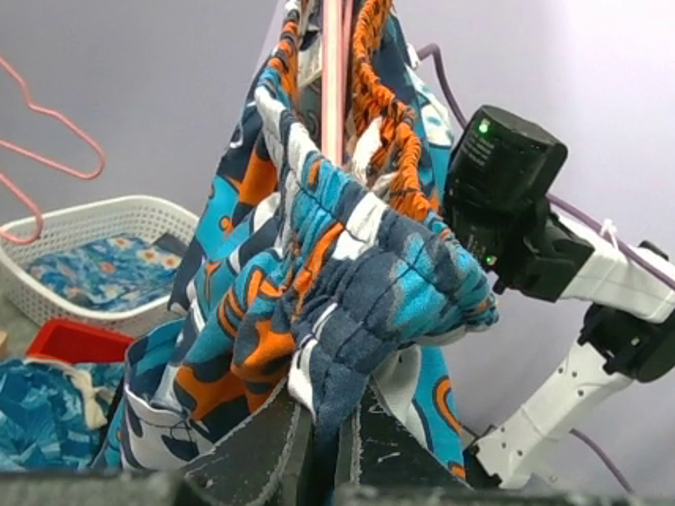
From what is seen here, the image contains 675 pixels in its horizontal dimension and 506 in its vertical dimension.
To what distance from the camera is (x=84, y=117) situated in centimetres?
96.8

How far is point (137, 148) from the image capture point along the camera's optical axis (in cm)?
107.9

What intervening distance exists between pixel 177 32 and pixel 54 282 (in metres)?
0.442

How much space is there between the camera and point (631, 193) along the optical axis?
869mm

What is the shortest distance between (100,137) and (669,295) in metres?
0.849

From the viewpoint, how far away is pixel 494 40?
0.925 metres

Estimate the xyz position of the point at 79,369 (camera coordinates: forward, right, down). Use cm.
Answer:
(71.4, -29.7, 13.5)

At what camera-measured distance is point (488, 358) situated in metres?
1.035

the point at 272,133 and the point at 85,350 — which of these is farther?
the point at 85,350

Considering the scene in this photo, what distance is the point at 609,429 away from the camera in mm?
945

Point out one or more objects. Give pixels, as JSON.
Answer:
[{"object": "hanger wire", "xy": [331, 26]}]

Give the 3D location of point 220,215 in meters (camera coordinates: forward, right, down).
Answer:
(0.183, -0.034, -0.011)

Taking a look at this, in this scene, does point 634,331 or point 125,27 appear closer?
point 634,331

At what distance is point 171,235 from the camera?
1106mm

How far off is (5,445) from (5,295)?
38.4cm

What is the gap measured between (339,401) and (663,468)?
39.66 inches

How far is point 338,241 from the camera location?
11.4cm

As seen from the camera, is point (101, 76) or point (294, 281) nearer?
point (294, 281)
